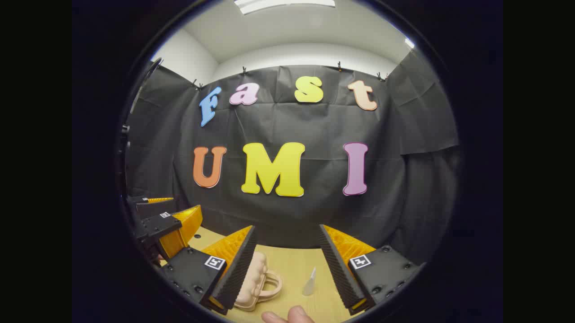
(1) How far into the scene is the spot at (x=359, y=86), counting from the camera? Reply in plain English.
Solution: It's 77.4 cm away.
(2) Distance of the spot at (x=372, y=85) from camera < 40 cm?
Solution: no
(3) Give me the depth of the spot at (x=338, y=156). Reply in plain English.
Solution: 78.1 cm, roughly.
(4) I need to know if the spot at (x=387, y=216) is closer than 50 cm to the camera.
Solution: no
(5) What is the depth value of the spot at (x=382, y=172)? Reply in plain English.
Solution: It's about 74.6 cm away.
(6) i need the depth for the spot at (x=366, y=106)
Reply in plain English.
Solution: 76.9 cm from the camera.
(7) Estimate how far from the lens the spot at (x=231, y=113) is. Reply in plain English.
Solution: The camera is 91.2 cm from the spot at (x=231, y=113).
